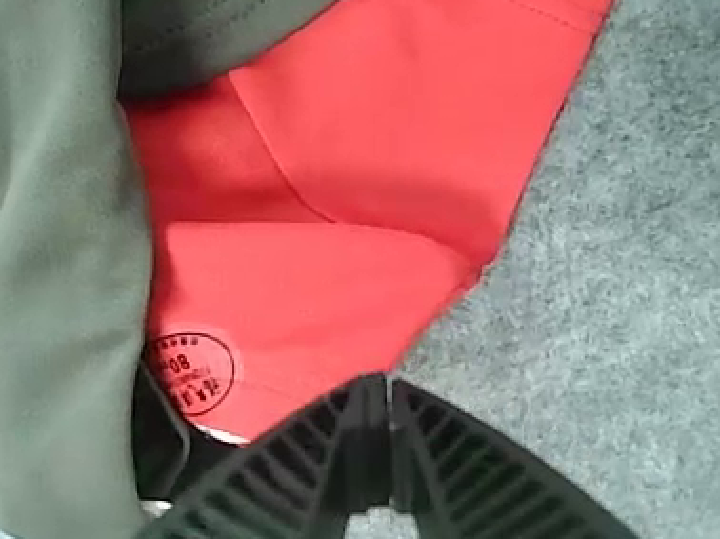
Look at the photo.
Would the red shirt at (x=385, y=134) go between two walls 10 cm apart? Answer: yes
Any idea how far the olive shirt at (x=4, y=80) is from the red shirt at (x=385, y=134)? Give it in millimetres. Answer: 94 mm
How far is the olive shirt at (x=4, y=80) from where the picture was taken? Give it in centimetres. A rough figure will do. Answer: 20 cm
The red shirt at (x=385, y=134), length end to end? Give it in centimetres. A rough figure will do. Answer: 13 cm
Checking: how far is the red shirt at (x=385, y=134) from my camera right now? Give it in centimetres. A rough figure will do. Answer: 24 cm
